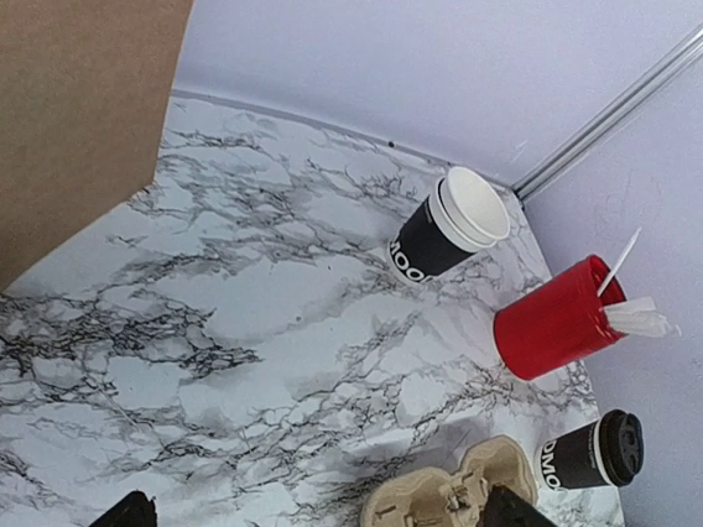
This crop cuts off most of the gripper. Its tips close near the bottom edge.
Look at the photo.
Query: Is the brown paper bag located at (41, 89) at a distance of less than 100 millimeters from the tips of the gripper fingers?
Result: no
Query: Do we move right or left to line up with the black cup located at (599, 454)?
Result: right
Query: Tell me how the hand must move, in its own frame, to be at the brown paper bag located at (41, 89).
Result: left: 154 millimeters / up: 119 millimeters / forward: 149 millimeters
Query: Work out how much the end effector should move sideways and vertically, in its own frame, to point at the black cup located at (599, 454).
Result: right: 300 millimeters / down: 209 millimeters
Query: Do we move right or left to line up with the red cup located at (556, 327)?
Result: right
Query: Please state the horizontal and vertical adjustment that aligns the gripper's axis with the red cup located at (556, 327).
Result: right: 274 millimeters / down: 118 millimeters
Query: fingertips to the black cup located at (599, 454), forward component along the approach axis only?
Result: about 189 millimeters
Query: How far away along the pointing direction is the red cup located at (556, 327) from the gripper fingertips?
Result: about 310 millimeters
